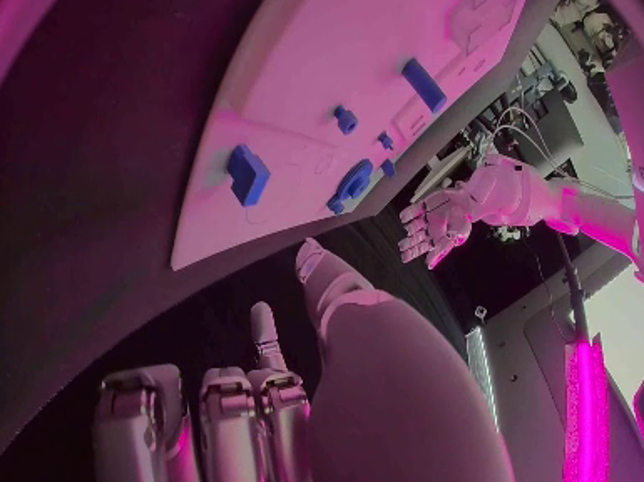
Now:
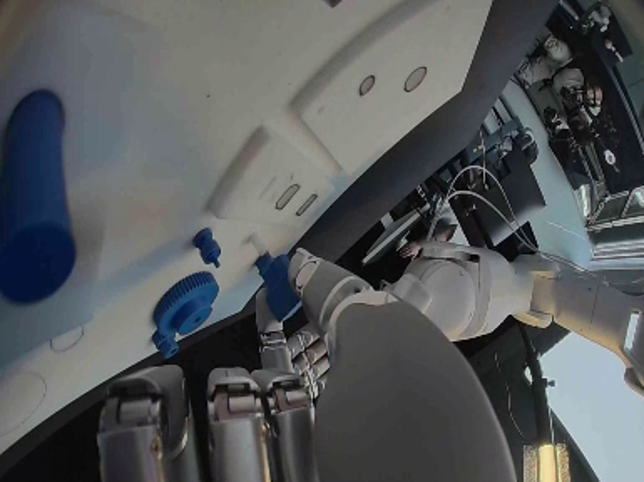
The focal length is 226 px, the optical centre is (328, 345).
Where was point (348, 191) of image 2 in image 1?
[431, 125]
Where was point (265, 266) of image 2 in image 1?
[389, 167]
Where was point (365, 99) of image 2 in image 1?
[458, 77]
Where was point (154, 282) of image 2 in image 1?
[357, 153]
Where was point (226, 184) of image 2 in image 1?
[405, 110]
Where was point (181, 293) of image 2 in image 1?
[363, 166]
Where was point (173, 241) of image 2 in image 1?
[376, 132]
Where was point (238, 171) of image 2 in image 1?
[411, 105]
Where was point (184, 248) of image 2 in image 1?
[375, 138]
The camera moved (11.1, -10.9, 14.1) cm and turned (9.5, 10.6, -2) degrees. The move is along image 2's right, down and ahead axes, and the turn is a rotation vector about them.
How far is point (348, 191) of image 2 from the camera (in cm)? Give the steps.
In image 1: (431, 125)
Lens distortion: too large to triangulate
Depth: about 25.6 cm
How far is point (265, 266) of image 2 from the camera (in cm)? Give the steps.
In image 1: (389, 167)
Lens distortion: too large to triangulate
Depth: about 22.7 cm
